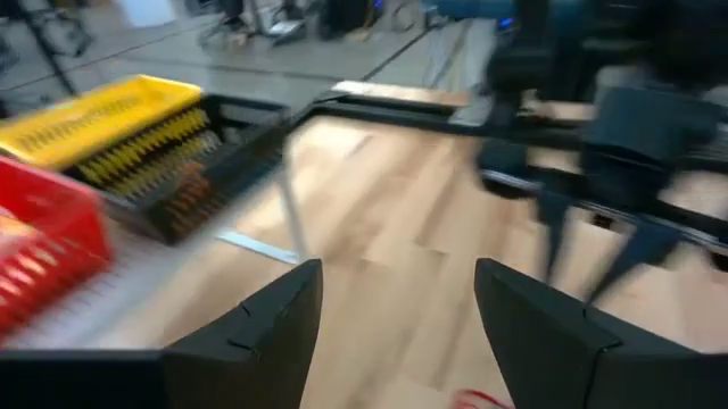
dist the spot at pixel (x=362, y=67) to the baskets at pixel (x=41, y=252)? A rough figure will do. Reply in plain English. Looks like 3493 mm.
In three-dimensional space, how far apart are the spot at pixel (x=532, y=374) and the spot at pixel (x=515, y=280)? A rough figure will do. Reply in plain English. Just about 22 mm.
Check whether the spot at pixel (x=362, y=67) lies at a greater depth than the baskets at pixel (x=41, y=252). Yep
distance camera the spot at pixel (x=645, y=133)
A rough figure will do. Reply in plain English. About 190 mm.
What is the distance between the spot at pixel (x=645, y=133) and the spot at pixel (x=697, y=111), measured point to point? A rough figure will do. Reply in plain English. Best guess: 22 mm.
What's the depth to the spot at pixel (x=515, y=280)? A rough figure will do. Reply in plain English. I'd say 89 mm.
